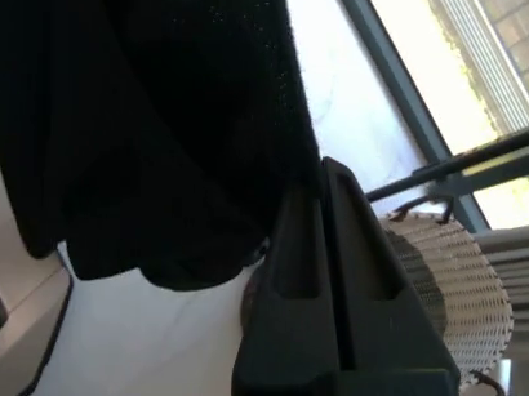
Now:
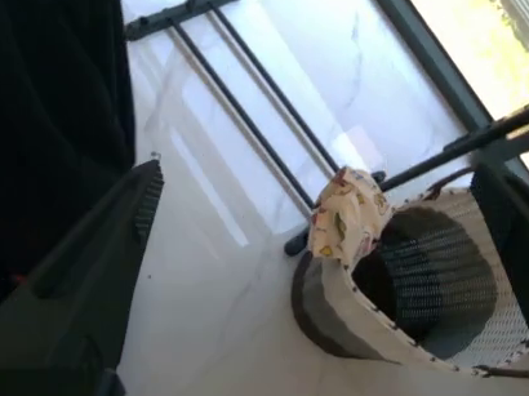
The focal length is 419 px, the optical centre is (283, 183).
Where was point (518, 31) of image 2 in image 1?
[472, 81]
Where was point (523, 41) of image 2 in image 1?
[476, 91]
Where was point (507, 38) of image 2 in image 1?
[464, 85]
